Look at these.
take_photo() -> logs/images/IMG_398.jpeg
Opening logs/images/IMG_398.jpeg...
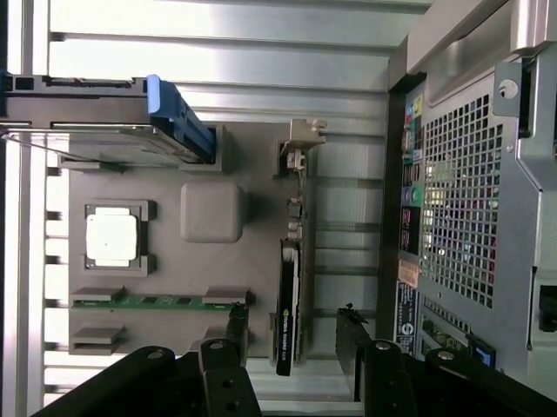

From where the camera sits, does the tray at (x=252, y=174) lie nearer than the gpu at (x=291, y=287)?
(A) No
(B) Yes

A

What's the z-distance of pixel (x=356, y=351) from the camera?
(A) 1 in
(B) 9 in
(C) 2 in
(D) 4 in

D

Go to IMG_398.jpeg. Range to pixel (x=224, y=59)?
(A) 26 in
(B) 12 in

B

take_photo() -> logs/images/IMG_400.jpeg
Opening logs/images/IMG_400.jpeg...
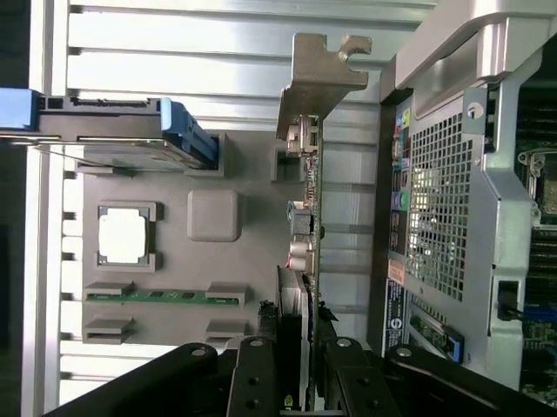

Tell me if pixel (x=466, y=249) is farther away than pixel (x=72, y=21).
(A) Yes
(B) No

B

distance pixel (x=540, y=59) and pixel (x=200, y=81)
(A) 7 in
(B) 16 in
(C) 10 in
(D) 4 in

C

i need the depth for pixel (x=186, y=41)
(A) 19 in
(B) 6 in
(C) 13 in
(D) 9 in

C

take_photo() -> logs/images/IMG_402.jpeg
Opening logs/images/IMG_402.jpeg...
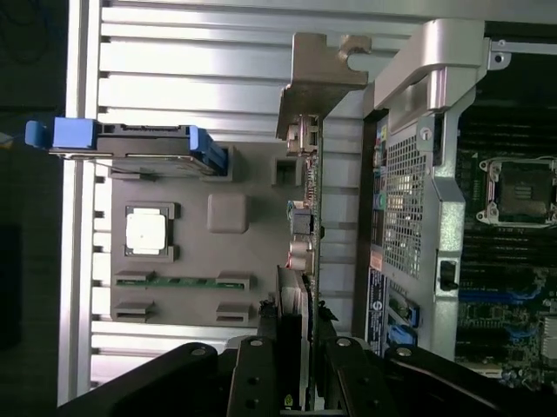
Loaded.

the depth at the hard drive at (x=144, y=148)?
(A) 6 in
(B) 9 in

B

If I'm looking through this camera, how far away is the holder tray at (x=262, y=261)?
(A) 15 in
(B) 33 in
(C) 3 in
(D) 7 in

A

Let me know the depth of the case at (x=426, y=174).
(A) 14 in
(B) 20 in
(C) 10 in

C

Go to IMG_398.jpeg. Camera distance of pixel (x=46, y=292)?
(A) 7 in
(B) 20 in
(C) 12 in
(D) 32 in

C

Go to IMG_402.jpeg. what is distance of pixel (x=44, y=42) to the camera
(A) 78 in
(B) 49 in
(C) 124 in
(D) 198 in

B

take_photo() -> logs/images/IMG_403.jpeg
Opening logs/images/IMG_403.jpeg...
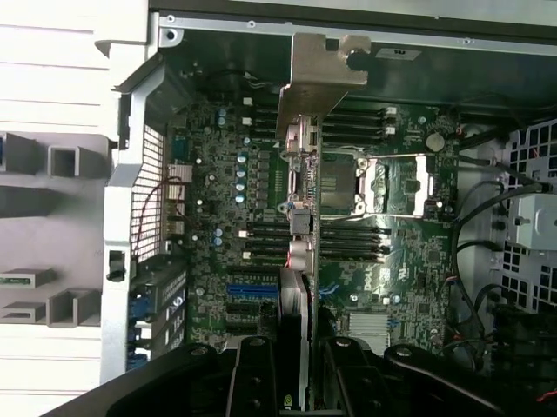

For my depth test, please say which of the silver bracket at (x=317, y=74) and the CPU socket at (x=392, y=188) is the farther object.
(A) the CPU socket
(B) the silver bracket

A

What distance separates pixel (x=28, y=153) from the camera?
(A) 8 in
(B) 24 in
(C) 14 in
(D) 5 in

C

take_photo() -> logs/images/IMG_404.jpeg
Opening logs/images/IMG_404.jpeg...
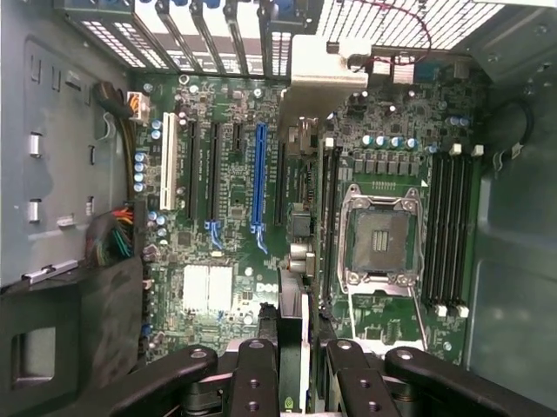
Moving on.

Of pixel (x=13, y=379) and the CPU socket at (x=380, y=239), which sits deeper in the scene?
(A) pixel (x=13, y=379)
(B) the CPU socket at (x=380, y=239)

B

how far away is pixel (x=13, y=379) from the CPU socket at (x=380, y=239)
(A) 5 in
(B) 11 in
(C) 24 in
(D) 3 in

B

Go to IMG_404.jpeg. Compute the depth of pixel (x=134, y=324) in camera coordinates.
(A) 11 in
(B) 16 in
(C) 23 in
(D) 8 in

A

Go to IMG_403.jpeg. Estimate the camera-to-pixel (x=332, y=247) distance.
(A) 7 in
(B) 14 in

B

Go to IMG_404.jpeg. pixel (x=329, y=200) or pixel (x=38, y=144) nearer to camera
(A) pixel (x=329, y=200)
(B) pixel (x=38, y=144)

B

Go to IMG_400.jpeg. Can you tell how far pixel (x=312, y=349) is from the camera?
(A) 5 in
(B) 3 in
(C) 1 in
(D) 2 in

A

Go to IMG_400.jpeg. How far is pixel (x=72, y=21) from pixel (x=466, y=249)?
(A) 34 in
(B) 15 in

B

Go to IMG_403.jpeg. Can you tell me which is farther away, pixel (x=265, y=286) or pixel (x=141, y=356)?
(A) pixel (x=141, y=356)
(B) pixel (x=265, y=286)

B

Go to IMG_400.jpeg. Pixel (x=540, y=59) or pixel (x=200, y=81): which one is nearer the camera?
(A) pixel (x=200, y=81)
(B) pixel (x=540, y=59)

B

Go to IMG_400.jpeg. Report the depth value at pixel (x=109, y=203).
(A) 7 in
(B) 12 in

B

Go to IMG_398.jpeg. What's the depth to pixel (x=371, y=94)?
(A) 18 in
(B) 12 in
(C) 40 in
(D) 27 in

B

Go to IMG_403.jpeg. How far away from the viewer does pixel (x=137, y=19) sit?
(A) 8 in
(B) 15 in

A

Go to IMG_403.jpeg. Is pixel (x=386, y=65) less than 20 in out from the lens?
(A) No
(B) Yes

B

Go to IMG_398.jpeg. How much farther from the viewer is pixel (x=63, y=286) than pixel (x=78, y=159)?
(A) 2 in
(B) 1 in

A

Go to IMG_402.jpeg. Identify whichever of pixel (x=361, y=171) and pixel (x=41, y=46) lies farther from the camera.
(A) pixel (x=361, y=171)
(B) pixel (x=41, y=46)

B

